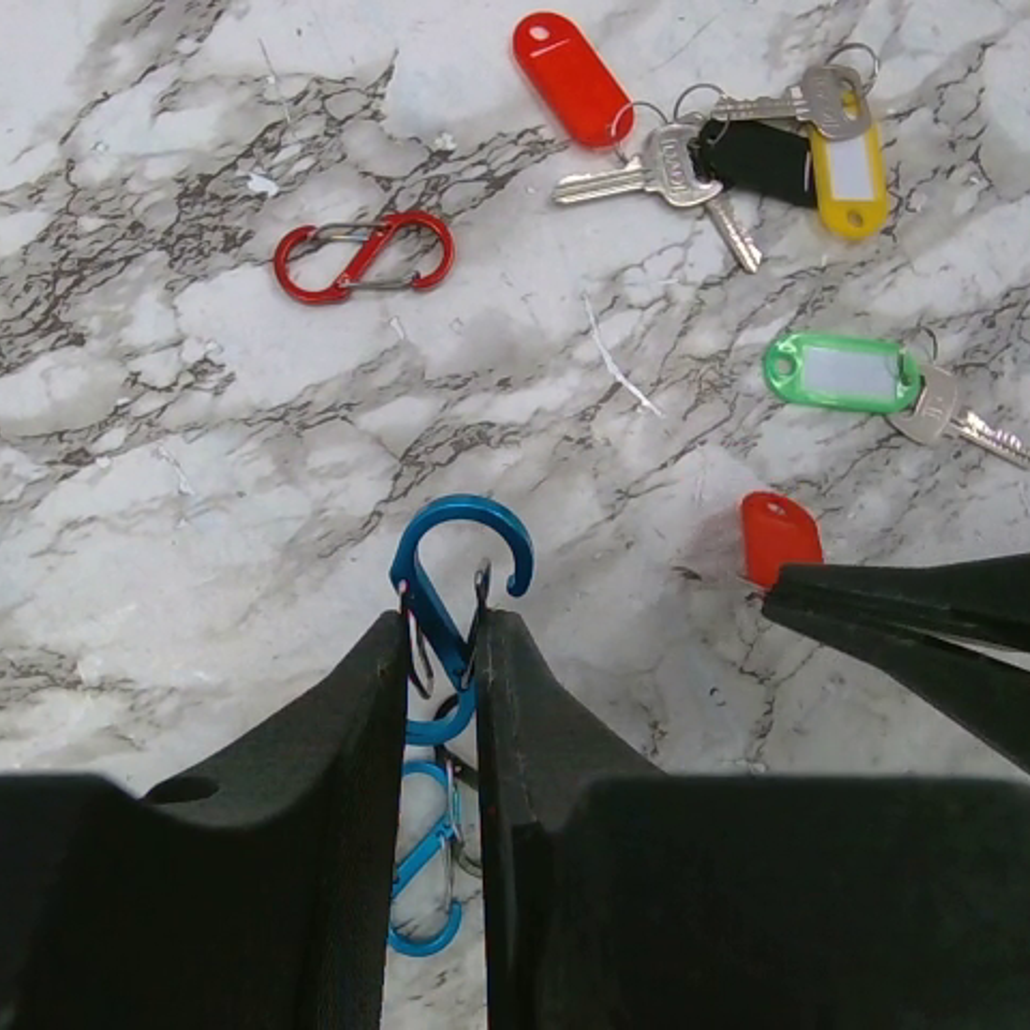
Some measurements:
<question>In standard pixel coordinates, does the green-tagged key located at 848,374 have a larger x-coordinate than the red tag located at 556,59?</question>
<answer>Yes.</answer>
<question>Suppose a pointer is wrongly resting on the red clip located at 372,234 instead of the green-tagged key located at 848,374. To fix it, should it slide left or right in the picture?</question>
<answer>Right.</answer>
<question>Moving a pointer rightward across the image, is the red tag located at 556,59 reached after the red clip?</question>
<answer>Yes.</answer>
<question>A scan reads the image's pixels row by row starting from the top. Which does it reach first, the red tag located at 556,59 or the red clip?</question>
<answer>The red tag.</answer>
